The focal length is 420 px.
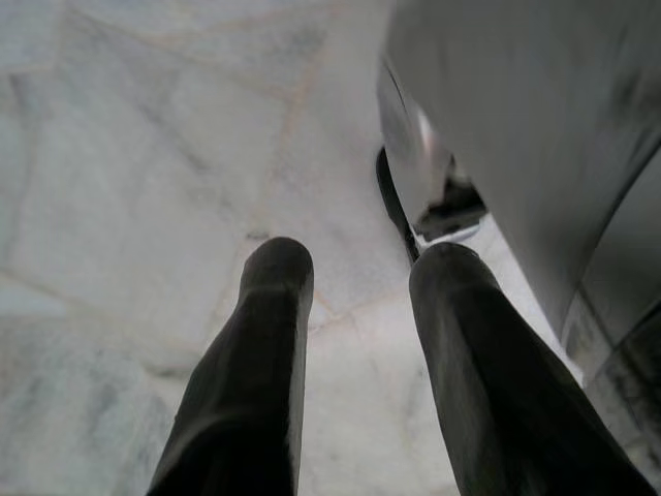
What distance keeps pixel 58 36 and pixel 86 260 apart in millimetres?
299

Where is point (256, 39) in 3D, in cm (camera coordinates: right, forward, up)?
(-9.8, 51.5, 27.2)

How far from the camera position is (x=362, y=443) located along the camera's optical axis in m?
0.614

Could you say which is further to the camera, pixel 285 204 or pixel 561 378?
pixel 285 204

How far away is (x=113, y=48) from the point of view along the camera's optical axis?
529 mm

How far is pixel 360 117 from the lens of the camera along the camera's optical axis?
0.531 metres

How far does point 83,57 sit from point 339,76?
0.336 m

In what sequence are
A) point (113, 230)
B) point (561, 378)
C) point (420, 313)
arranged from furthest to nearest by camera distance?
point (113, 230)
point (420, 313)
point (561, 378)

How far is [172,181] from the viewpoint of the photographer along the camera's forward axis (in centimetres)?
56.6

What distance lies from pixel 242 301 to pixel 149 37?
1.881 ft

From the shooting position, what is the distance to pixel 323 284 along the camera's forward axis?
22.86 inches

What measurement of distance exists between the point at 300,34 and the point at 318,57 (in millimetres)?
35

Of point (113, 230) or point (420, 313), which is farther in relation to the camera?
point (113, 230)

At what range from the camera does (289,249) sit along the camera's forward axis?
0.326 ft

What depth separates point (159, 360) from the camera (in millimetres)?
613

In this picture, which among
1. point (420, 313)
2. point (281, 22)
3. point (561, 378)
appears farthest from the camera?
point (281, 22)

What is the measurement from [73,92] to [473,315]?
0.644 metres

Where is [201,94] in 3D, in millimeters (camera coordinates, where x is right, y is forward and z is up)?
(-173, 536, 211)

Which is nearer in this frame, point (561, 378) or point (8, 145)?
point (561, 378)

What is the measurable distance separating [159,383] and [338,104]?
475 mm

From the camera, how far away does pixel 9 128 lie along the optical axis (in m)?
0.561

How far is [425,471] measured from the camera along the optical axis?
0.614 metres

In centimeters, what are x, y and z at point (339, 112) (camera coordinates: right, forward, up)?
(0.6, 53.1, 18.5)
